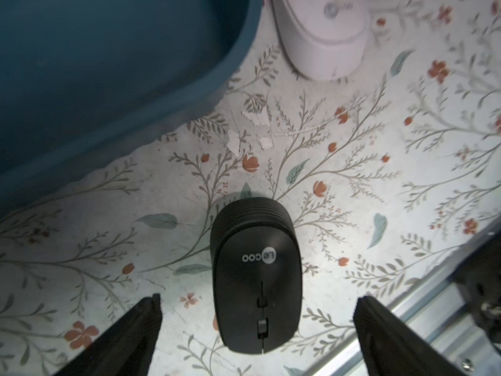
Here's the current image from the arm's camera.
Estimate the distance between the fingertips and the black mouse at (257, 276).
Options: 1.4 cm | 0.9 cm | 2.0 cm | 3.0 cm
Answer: 3.0 cm
